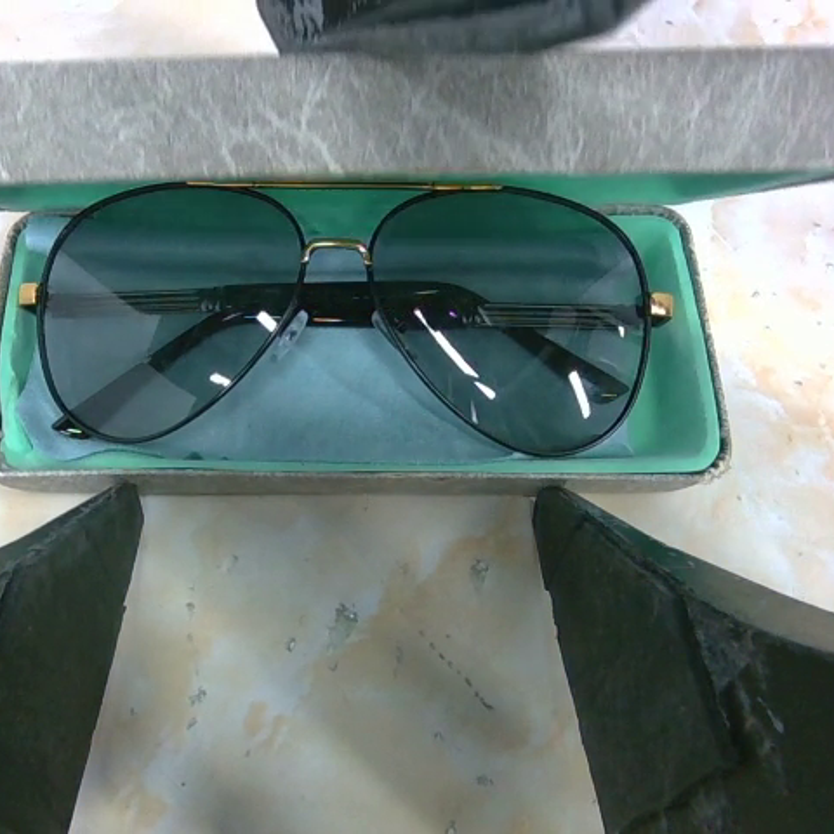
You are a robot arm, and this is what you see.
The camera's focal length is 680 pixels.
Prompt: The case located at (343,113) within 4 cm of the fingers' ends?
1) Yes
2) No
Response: 2) No

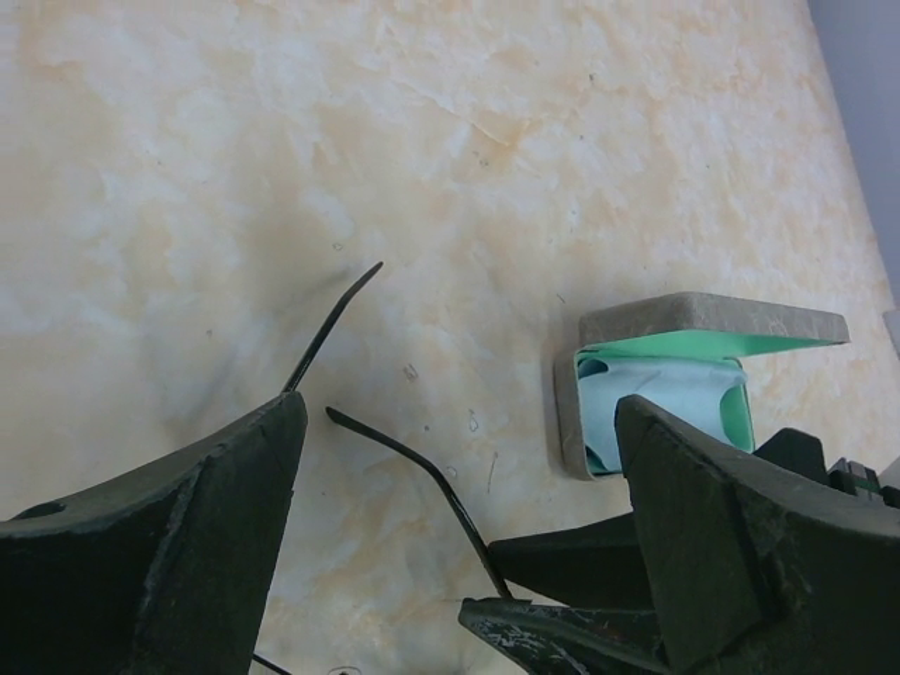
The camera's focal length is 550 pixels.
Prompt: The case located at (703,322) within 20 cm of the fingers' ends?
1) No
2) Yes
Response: 2) Yes

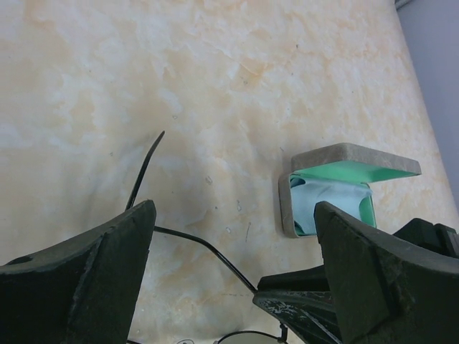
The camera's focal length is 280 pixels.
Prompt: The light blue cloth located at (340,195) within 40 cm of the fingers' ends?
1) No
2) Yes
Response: 2) Yes

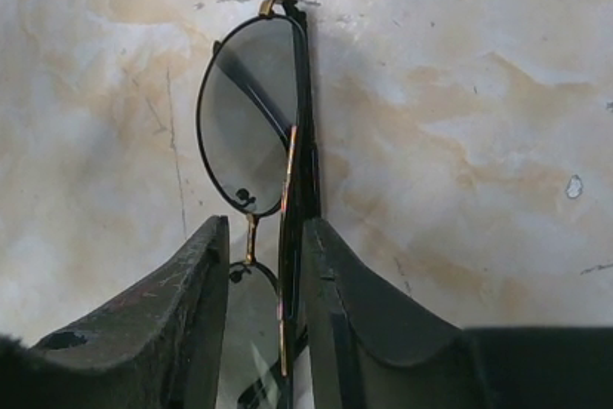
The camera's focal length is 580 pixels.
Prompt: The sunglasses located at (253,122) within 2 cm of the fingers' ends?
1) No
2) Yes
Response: 1) No

